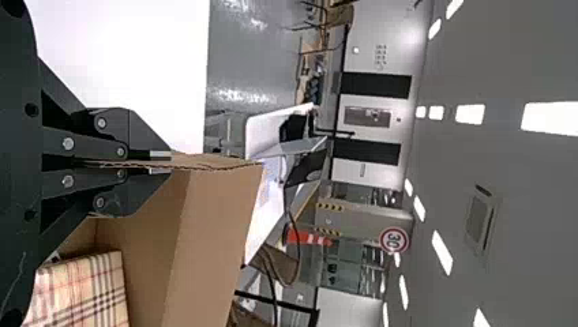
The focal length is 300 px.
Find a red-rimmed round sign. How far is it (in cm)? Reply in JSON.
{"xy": [394, 240], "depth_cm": 501.2}
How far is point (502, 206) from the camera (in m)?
3.29
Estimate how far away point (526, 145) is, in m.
2.97
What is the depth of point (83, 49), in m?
0.33
